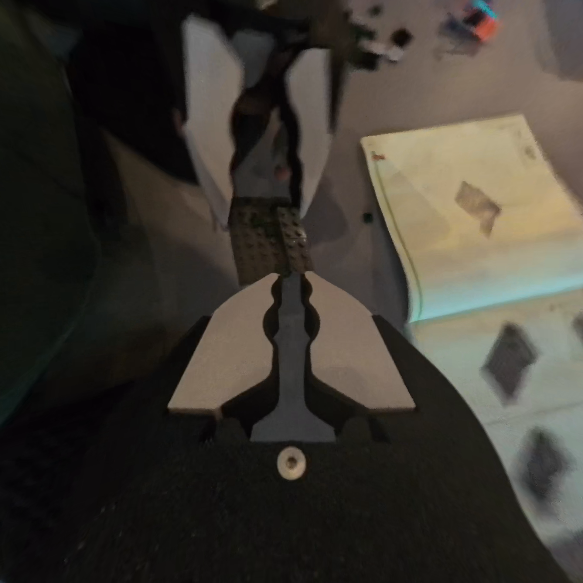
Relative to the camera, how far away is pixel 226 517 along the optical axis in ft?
0.140

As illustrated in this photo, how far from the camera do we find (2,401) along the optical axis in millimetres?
167

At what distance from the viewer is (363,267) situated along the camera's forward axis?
0.233 meters

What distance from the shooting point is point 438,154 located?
24.6 centimetres

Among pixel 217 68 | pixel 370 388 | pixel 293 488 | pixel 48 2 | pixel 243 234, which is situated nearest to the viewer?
pixel 293 488

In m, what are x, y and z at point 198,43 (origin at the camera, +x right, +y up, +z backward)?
(-0.044, 0.117, -0.115)

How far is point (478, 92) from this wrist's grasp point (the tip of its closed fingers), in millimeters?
305

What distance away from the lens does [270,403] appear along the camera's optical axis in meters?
0.074

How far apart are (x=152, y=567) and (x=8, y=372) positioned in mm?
202

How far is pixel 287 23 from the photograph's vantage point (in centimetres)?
12.6

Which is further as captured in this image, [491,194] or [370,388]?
[491,194]

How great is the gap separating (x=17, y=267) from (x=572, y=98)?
519 mm

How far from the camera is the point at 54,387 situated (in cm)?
21.2

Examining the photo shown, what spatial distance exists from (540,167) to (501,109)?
0.075 metres

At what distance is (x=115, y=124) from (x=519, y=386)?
1.450 feet

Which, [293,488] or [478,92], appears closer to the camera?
[293,488]

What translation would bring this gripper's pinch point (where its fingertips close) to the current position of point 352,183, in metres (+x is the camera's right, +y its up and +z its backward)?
(0.061, 0.099, -0.099)

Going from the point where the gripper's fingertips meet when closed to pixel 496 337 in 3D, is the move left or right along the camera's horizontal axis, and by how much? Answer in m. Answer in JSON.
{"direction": "right", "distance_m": 0.188}

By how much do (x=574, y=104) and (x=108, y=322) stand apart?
521 mm

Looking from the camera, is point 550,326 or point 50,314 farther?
point 550,326

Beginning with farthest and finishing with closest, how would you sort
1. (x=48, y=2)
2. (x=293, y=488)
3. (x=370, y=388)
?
(x=48, y=2) > (x=370, y=388) > (x=293, y=488)

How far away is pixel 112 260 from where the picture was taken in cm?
22.7

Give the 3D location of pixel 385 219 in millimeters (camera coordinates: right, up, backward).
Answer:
(92, 70, -239)

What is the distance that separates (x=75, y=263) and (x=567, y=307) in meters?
0.423

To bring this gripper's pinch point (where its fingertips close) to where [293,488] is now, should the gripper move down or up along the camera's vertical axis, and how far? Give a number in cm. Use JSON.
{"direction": "down", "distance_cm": 4.6}

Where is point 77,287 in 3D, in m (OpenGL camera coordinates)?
(-0.164, 0.003, -0.187)

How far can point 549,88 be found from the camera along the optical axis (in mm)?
262
